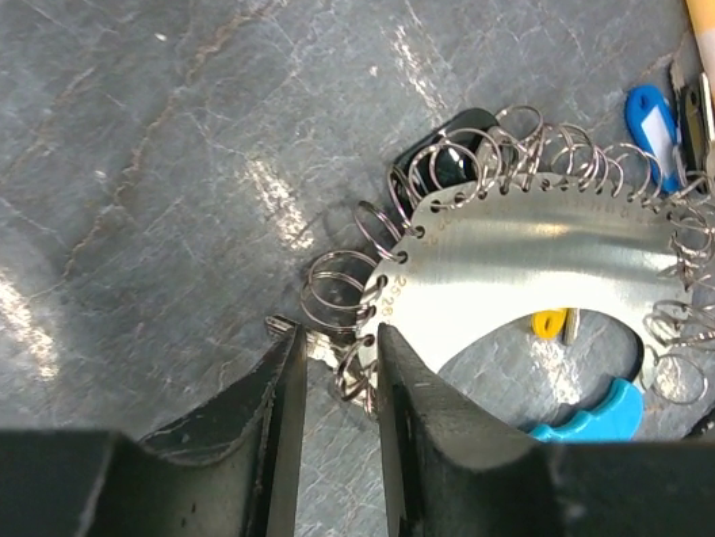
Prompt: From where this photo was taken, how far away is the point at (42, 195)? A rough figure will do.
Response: 130 mm.

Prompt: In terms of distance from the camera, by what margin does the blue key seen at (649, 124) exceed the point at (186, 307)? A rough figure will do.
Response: 68 mm.

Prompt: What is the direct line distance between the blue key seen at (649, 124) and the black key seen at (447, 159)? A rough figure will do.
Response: 101 mm.

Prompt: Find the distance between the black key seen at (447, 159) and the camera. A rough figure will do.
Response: 176 mm.

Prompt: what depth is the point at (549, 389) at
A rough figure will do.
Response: 214 mm.

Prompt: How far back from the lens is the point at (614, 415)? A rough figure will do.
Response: 223 mm.

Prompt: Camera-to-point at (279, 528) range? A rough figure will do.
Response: 95 mm.

